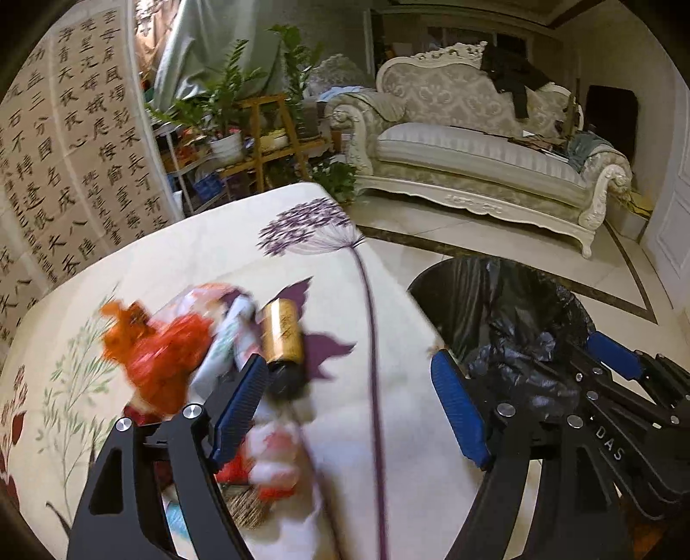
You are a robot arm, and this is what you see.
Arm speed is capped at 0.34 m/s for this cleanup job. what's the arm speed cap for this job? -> The arm speed is capped at 0.34 m/s.
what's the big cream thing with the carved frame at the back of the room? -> It's an ornate sofa with patterned upholstery.
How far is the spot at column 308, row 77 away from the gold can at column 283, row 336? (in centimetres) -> 131.1 centimeters
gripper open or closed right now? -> open
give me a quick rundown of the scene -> A table with a floral-print cloth has a pile of crumpled wrappers and other small items on it, with a bin lined in black plastic beside it. Behind are potted plants on stands and a carved sofa on a tiled floor. A sheet of Chinese calligraphy hangs on the left.
